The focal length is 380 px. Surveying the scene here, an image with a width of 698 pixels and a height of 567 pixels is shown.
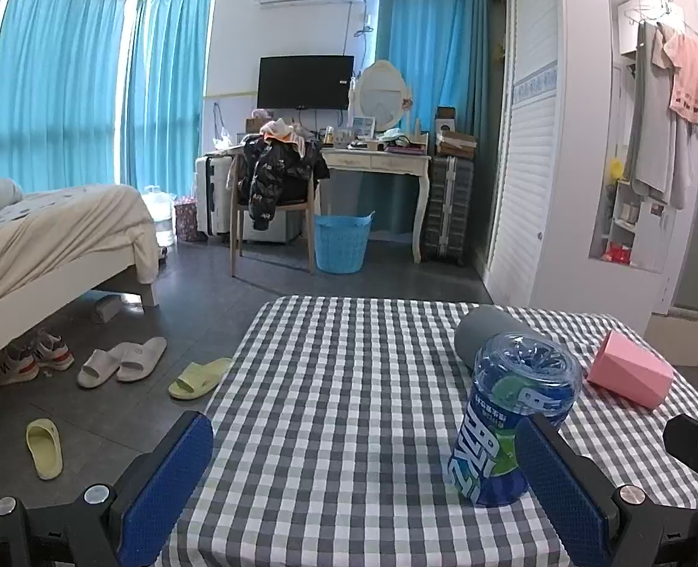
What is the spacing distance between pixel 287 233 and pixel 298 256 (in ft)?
1.047

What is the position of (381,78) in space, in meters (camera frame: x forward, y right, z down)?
(2.414, 0.220, -1.487)

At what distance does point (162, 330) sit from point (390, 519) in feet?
4.813

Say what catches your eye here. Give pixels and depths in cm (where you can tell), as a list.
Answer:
- table (376, 440): 27.9 cm
- bed (12, 247)

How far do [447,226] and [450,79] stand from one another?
1.157 m

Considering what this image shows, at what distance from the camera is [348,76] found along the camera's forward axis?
8.164ft

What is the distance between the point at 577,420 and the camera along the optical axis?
0.296 meters

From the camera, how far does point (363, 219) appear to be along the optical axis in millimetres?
2212

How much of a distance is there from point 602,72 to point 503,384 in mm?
1370

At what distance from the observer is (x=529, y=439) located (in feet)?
0.314

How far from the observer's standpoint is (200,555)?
17.4cm

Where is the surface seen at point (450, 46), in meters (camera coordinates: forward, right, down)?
(2.318, 0.734, -1.789)

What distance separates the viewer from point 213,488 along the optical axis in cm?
22.0

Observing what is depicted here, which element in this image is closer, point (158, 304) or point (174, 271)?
point (158, 304)

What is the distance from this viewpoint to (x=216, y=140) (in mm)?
2741

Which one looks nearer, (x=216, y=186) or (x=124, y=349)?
(x=124, y=349)

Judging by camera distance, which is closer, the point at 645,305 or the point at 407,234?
the point at 645,305

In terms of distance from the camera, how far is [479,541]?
18.6cm
